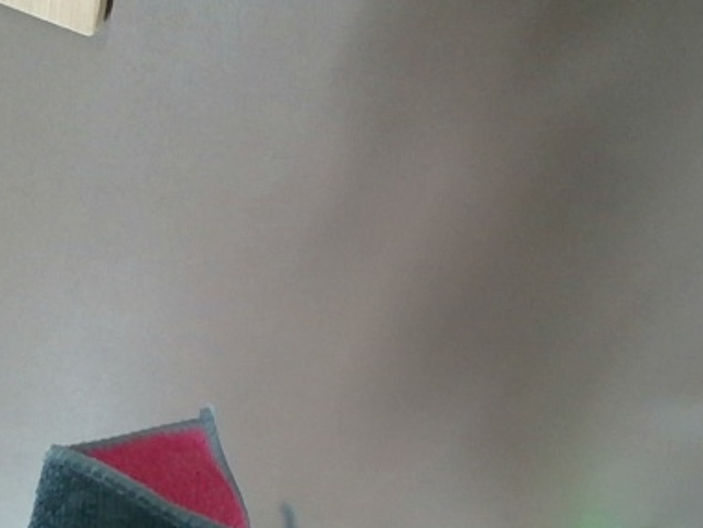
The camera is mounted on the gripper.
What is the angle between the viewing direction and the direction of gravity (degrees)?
40
